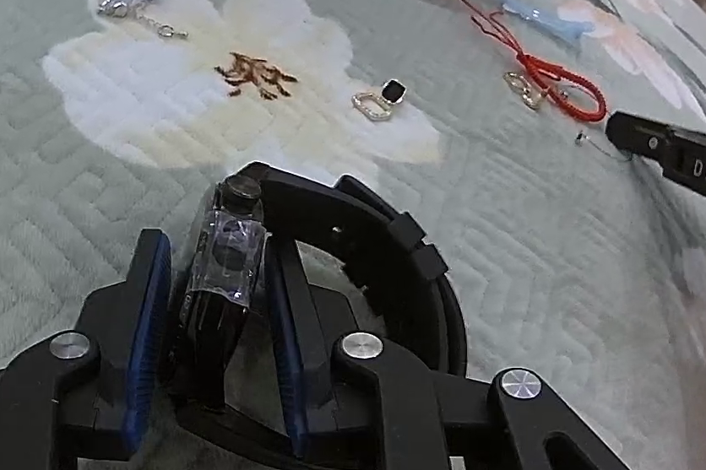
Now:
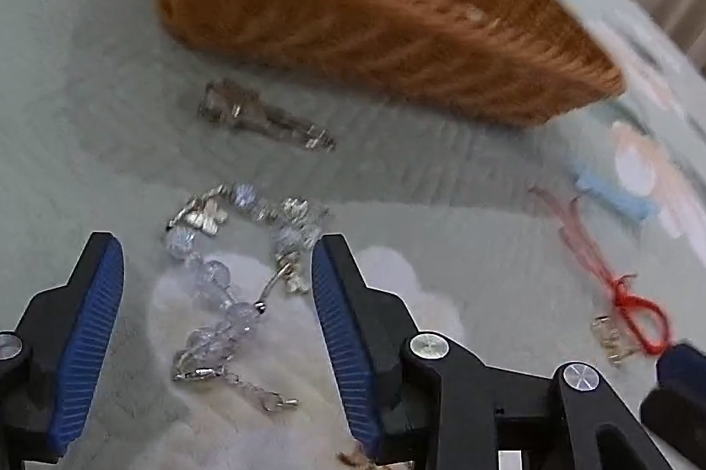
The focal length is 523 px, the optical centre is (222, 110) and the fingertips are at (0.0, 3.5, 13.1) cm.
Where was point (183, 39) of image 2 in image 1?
out of view
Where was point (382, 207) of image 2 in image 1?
out of view
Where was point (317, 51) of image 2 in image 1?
out of view
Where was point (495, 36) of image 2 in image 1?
out of view
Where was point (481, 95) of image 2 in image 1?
out of view
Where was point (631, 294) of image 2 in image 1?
[546, 65]
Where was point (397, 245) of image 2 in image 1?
out of view
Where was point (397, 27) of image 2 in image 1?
out of view
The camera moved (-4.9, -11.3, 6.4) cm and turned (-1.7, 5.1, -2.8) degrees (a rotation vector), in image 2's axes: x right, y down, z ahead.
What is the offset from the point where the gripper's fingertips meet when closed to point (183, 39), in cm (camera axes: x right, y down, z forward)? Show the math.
In image 1: out of view, so can't triangulate
Estimated depth ≈ 22.3 cm
Right of the camera = (x − centre x) × depth ÷ focal length = (183 − 222) × 22.3 ÷ 523 = -1.7 cm
Down from the camera = (y − centre y) × depth ÷ focal length = (39 − 110) × 22.3 ÷ 523 = -3.0 cm
Offset = (right, down, depth) − fingertips = (-1.7, -3.0, 22.3) − (0.0, 3.5, 13.1) = (-1.7, -6.5, 9.2) cm
Is that point where the fingertips would close? no
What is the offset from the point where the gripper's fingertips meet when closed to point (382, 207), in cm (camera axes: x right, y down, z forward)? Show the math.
In image 1: out of view, so can't triangulate
Estimated depth ≈ 19.0 cm
Right of the camera ≈ 6.1 cm
Down from the camera ≈ 3.7 cm
Offset = (right, down, depth) − fingertips = (6.1, 3.7, 19.0) − (0.0, 3.5, 13.1) = (6.1, 0.2, 5.9) cm
Is that point where the fingertips would close? no
